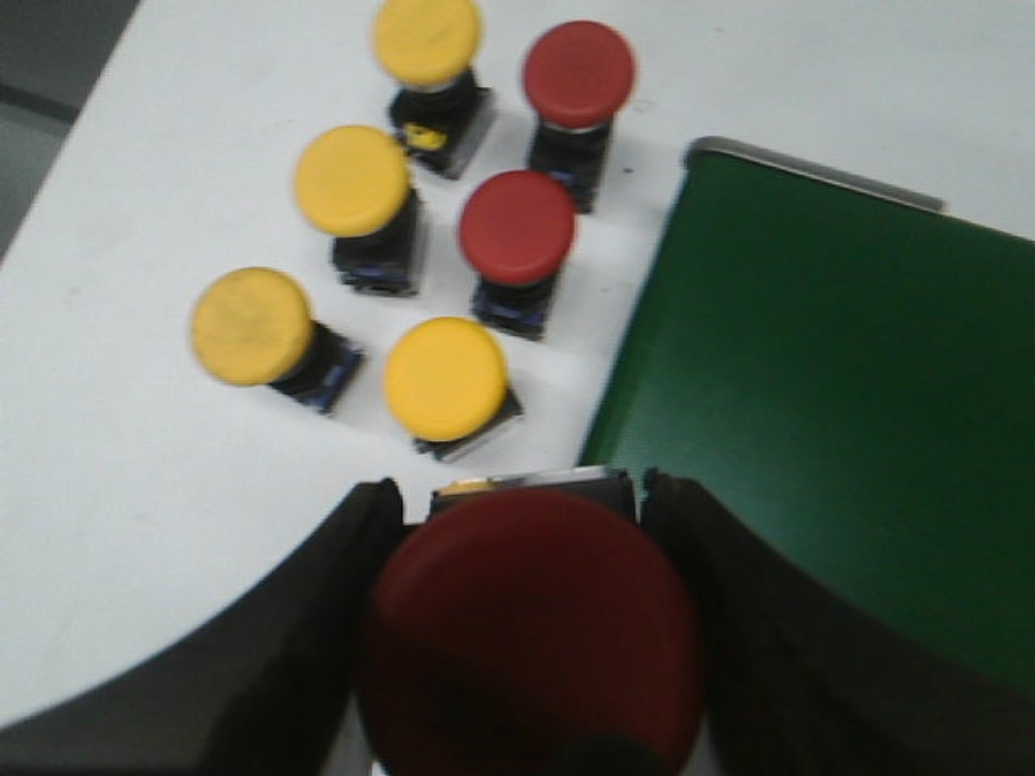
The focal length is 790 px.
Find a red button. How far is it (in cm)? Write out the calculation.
Position in the image: (531, 629)
Edge pixels: (363, 632), (696, 632)
Size in pixels = 696 - 363 = 333 px
True size: about 3.5 cm
Distance from the camera = focal length * true size / size in pixels = 790 * 3.5 / 333 = 8.3 cm
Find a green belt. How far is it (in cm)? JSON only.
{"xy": [823, 406], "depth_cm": 24.2}
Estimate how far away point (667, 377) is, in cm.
24.6
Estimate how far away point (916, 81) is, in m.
0.340
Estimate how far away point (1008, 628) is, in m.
0.225
